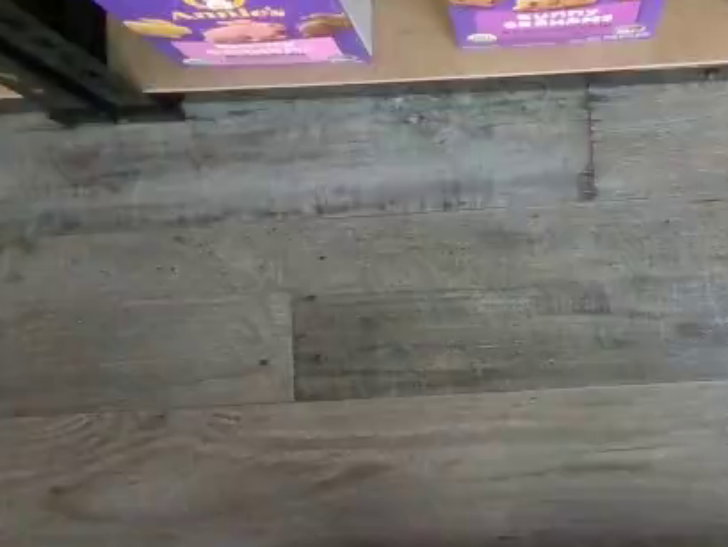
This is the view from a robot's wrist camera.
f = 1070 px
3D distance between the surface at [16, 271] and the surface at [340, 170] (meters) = 0.270
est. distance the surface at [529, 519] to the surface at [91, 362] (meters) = 0.362
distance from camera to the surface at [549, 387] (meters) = 0.801
